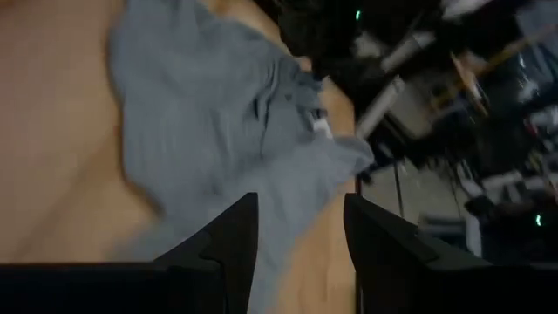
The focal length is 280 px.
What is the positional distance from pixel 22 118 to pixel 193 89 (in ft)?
0.490

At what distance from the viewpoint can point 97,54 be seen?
0.251m

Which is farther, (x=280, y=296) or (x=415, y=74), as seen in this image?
(x=415, y=74)

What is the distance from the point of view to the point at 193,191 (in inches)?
10.12

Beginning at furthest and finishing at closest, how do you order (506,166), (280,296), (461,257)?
(506,166), (280,296), (461,257)

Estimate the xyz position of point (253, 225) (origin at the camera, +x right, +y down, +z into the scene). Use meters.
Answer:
(-0.009, 0.021, 0.089)

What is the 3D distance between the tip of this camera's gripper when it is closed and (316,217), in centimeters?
26.1

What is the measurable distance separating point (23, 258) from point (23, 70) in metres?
0.136

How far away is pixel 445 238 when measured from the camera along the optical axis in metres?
1.487

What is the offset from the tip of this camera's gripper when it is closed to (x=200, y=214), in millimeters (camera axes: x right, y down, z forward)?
(-82, 29, 142)

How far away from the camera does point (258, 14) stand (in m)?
0.490

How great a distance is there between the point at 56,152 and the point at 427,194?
3.275 meters

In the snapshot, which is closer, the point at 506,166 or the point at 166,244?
the point at 166,244

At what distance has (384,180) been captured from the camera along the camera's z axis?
2.419 metres

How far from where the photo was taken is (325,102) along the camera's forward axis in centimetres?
52.6

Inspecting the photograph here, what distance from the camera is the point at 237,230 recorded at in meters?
0.075

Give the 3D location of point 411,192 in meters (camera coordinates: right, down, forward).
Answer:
(1.236, 0.307, 2.679)

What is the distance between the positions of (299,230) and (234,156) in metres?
0.114

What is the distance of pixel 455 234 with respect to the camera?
144.0 cm

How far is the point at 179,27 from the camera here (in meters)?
0.329

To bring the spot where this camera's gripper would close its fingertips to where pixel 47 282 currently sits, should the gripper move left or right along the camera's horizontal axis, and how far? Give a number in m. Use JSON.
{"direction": "left", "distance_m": 0.039}

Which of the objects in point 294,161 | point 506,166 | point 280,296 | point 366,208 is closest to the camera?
point 366,208

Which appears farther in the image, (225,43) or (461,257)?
(225,43)

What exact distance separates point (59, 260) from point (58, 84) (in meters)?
0.134

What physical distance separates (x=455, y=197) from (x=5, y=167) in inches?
164.42

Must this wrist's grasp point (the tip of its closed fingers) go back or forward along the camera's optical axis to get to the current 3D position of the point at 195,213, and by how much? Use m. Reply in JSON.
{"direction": "forward", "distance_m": 0.140}

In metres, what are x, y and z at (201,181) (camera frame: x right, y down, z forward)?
(-0.075, 0.021, 0.267)
